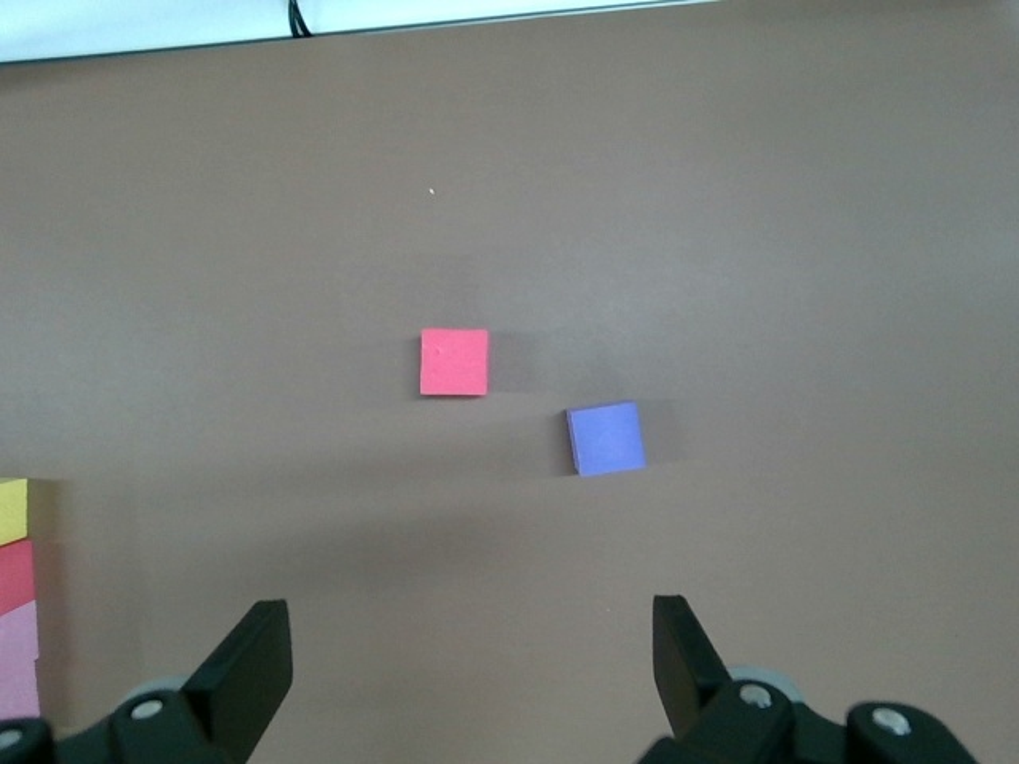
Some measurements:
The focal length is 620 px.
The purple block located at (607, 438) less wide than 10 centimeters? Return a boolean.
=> true
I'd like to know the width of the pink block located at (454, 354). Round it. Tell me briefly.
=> To fit around the pink block located at (454, 354), the fingers should spread 6 centimeters.
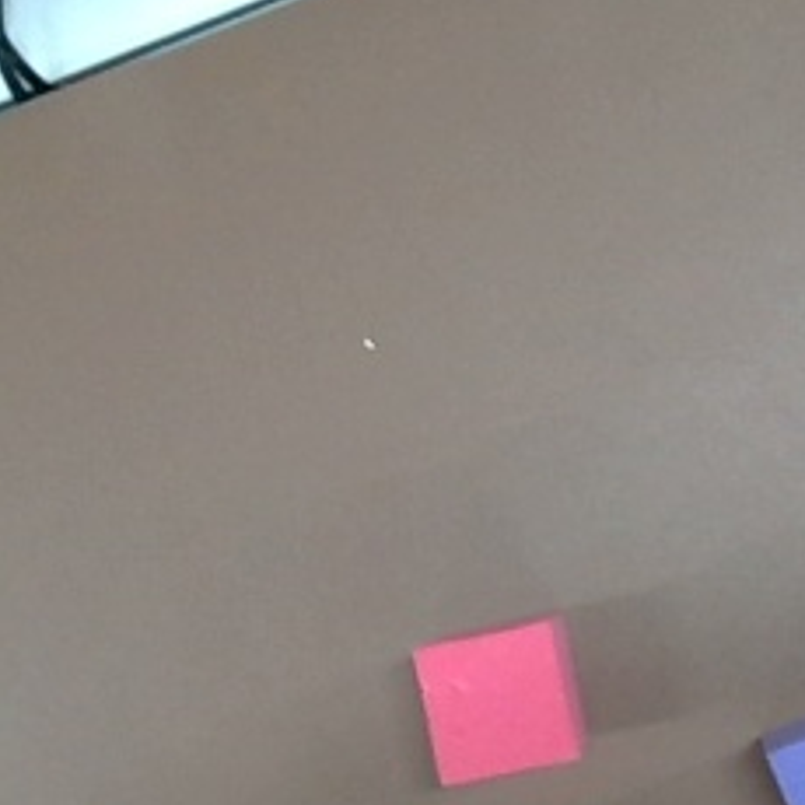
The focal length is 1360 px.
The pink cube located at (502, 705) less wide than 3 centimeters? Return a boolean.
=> false
